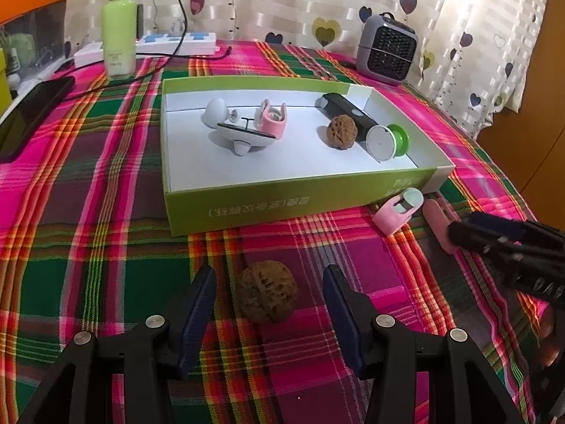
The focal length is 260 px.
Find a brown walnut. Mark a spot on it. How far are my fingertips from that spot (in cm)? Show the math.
Where the fingertips would meet: at (268, 272), depth ≈ 13.1 cm
Brown walnut: at (265, 291), depth ≈ 10.7 cm
Forward = object depth - fingertip depth = 10.7 - 13.1 = -2.4 cm
Right of the fingertips ≈ -0.1 cm
Down from the fingertips ≈ 0.2 cm
Total distance = √(forward² + right² + down²) = √((-2.4)² + (-0.1)² + 0.2²) = 2.4 cm
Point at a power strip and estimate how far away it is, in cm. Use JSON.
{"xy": [199, 45], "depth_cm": 34.9}
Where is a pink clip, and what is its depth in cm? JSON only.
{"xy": [272, 121], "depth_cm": 20.5}
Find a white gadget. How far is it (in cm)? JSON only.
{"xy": [228, 130], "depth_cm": 17.8}
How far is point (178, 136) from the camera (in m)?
0.200
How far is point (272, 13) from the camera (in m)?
0.445
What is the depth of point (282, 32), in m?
0.485
